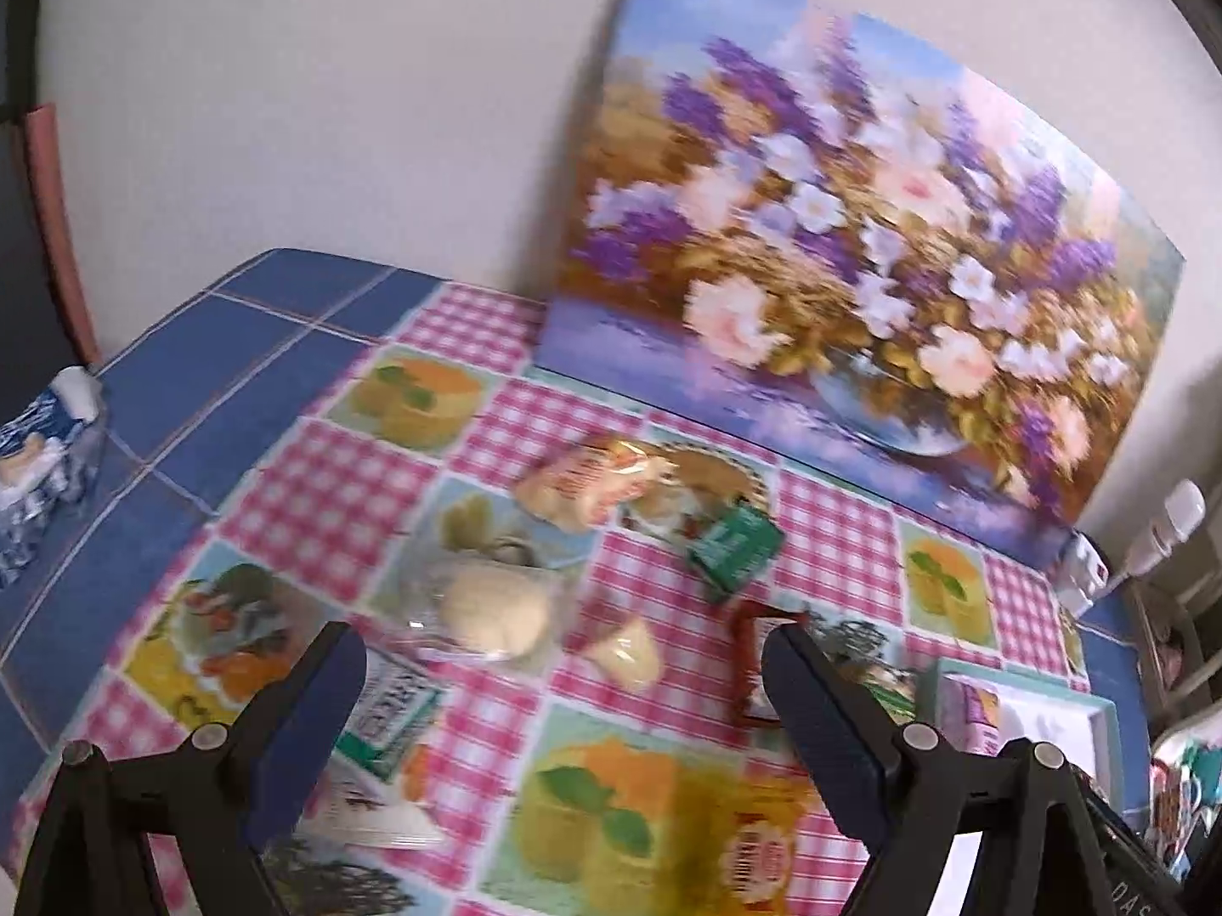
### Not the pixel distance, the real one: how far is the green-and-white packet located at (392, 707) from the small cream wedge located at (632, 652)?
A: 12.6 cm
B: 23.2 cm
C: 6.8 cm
A

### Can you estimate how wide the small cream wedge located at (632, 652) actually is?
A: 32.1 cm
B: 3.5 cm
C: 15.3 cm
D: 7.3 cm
B

